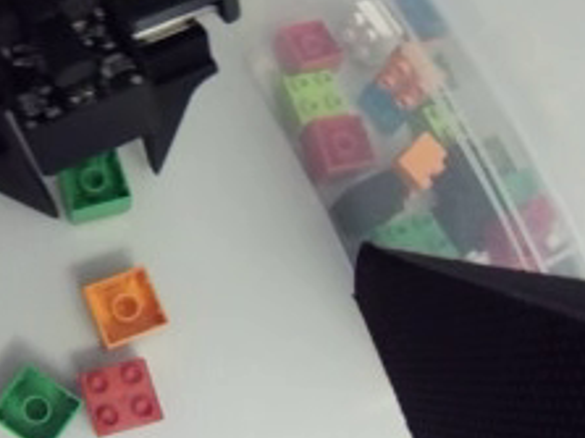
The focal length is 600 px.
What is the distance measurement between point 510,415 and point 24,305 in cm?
25.6

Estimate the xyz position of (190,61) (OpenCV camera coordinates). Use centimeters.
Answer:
(-4.3, -6.7, 24.5)

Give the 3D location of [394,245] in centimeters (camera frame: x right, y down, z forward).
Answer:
(5.0, 1.4, 28.7)

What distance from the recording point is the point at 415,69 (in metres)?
0.22

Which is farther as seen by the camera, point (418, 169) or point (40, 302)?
point (40, 302)

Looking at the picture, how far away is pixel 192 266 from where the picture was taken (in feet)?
1.02

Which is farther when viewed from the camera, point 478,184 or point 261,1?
point 261,1

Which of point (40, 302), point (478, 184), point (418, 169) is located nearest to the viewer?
point (478, 184)

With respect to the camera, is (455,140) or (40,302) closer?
(455,140)

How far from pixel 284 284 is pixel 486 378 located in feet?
0.81

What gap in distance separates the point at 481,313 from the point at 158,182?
0.26 m

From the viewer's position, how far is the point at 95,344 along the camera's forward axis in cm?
27.9

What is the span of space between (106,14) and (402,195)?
0.488 ft

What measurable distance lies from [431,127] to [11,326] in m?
0.21

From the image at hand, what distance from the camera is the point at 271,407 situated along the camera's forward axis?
0.30m

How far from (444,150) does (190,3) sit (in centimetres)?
11.9

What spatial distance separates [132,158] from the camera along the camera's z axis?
12.55 inches

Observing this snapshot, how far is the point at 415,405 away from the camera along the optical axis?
9.9 centimetres

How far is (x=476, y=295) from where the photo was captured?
0.267ft

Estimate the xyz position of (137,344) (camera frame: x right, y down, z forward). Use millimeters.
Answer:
(-74, 64, 286)

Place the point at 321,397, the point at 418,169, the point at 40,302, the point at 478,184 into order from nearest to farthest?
the point at 478,184 → the point at 418,169 → the point at 40,302 → the point at 321,397

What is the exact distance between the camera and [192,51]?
242mm

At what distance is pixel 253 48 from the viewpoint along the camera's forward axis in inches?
13.83
